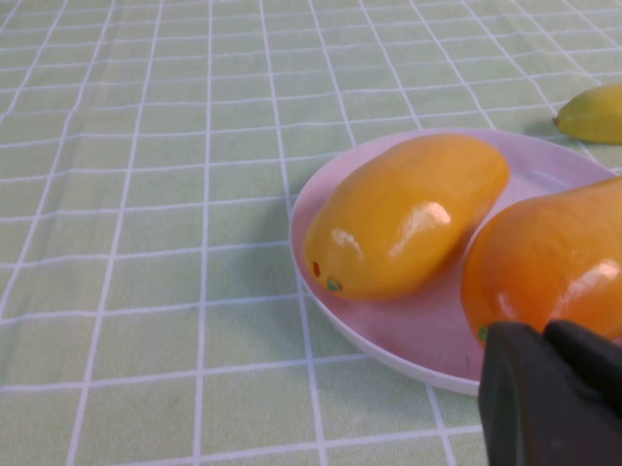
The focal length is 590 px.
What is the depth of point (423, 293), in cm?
28.2
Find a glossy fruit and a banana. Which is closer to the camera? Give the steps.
Glossy fruit: pixel (394, 223), depth ~ 24.7 cm
Banana: pixel (590, 118), depth ~ 36.4 cm
Compare the depths: 24.7 < 36.4
Answer: glossy fruit
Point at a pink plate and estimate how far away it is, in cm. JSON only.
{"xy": [429, 344], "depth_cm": 26.2}
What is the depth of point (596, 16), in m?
0.54
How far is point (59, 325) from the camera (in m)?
0.28
